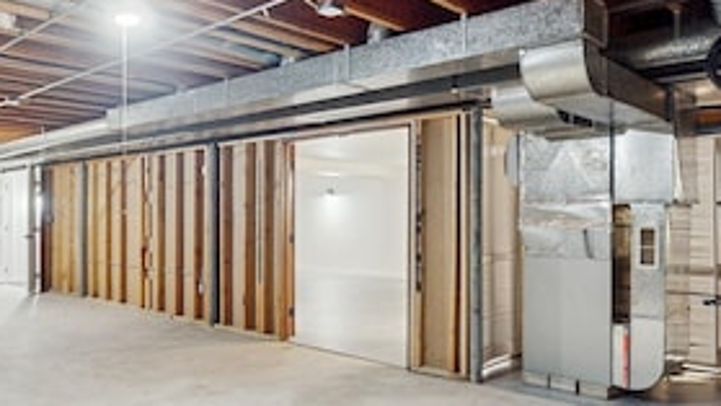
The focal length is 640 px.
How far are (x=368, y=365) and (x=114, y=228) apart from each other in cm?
456

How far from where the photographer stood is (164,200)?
724 cm

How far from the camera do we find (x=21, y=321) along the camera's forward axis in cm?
661

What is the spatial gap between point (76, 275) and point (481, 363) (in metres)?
6.48

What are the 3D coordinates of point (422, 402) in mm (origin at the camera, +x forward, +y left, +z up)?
(3940, -363, -1219)

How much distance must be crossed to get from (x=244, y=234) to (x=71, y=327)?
2.03 metres

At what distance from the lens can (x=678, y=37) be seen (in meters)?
3.22

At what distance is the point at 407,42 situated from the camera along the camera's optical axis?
3574 millimetres

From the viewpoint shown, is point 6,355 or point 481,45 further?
point 6,355

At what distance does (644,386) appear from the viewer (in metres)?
4.00

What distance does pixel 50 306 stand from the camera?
778 centimetres

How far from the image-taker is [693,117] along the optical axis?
15.3 feet

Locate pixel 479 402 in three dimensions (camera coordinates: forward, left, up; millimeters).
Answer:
(3976, -713, -1223)

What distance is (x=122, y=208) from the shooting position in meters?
7.90

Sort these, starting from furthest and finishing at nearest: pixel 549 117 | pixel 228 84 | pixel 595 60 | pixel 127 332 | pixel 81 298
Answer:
pixel 81 298
pixel 127 332
pixel 228 84
pixel 549 117
pixel 595 60

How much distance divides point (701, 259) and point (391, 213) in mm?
7916

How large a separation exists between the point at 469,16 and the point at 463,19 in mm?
36

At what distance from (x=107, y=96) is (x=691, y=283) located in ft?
16.7

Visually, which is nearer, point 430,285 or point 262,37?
point 262,37

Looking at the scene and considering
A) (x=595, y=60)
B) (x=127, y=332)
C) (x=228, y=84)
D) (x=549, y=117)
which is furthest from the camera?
(x=127, y=332)

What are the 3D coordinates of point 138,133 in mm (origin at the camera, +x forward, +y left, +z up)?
(7032, 2514, 781)

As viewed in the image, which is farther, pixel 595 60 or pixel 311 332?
pixel 311 332

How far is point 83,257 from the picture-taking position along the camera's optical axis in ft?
28.4
